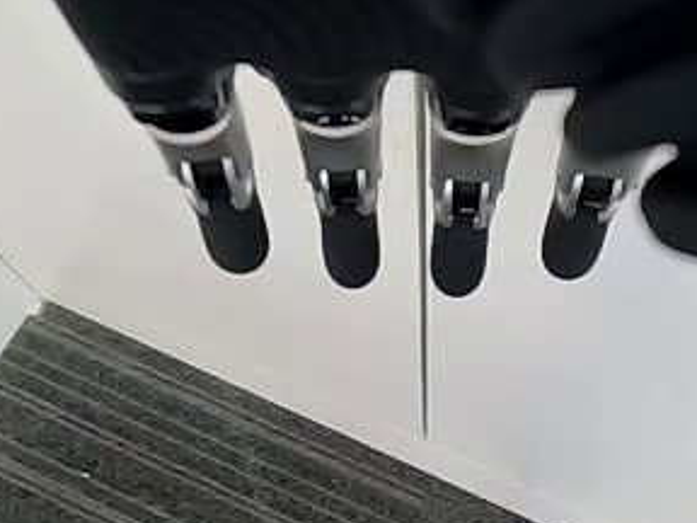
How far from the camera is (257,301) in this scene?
0.534 meters

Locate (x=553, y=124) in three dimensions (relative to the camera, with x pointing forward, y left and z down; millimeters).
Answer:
(230, -61, -40)

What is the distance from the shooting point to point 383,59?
0.082m

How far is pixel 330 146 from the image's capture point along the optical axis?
160 millimetres

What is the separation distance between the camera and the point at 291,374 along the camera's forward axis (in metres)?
0.641

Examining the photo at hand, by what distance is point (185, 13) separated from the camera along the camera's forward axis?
0.082 metres

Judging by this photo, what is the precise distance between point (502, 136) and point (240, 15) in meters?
0.075

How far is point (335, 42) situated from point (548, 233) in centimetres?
10.2

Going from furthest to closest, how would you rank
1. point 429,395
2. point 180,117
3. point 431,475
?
point 431,475 → point 429,395 → point 180,117

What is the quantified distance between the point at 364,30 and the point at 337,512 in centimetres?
62.7

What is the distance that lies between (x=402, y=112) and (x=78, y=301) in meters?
0.584

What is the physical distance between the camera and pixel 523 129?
0.782 feet

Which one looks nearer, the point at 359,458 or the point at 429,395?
the point at 429,395

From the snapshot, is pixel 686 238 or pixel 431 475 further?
pixel 431 475

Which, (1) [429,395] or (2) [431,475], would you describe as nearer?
(1) [429,395]

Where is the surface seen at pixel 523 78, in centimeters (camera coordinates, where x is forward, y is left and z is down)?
(6.6, -1.5, -1.5)

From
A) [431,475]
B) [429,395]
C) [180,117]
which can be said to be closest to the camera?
[180,117]

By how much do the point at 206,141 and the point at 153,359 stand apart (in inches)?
26.09

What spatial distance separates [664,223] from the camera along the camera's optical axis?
6.1 centimetres

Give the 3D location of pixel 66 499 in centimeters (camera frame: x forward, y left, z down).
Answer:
(71.4, 25.5, 21.9)

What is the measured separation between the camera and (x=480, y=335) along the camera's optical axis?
382mm

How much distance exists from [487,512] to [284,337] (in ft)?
0.771

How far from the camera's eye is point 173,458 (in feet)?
2.340
